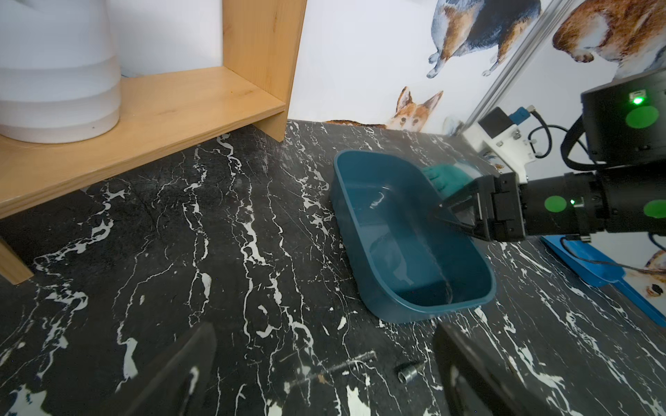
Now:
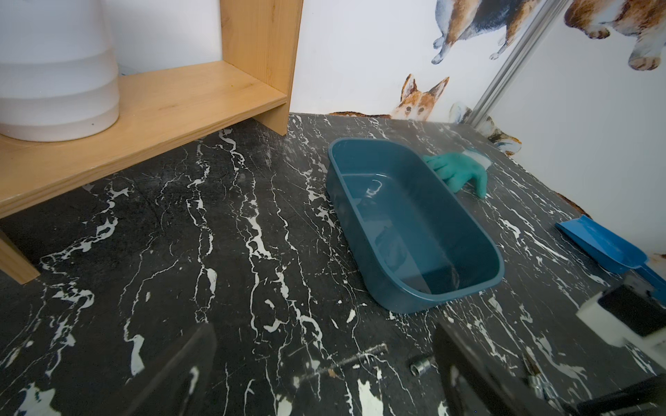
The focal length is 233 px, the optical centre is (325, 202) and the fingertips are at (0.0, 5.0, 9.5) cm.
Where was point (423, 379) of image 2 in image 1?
[409, 386]
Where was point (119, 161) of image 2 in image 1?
[118, 165]
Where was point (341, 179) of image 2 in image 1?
[343, 189]
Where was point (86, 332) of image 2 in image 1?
[79, 335]
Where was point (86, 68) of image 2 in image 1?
[89, 74]
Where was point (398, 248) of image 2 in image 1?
[394, 259]
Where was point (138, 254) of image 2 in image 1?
[133, 257]
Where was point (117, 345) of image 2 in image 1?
[110, 348]
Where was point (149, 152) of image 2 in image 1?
[148, 156]
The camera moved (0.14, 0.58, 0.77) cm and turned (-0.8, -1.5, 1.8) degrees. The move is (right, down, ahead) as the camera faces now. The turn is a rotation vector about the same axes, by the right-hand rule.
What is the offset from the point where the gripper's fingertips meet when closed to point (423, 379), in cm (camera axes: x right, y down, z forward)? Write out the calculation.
Same point in image 1: (409, 386)
Lens distortion: small
Corrected for the turn = (409, 386) rotated by (0.8, 1.5, -1.8) degrees = (421, 380)
Shift in x = 421 - 423 = -2 px, too small to triangulate
Estimated depth: about 22.2 cm
Right of the camera: about 9.3 cm
Down from the camera: about 15.8 cm
From the fingertips = (right, down, depth) - fingertips = (9.3, 15.8, 22.2) - (0.0, 5.0, 9.5) = (9.3, 10.8, 12.7) cm
Between the fingers? no
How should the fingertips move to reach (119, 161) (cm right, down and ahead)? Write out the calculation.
Same point in image 1: (118, 165)
Lens distortion: small
Corrected for the turn = (118, 165) rotated by (0.8, 1.5, -1.8) degrees = (127, 169)
Shift in x = 127 - 119 = 8 px, too small to triangulate
Estimated depth: about 21.8 cm
Right of the camera: about -19.3 cm
Down from the camera: about -3.6 cm
From the fingertips = (right, down, depth) - fingertips = (-19.3, -3.6, 21.8) - (0.0, 5.0, 9.5) = (-19.3, -8.6, 12.3) cm
Between the fingers? no
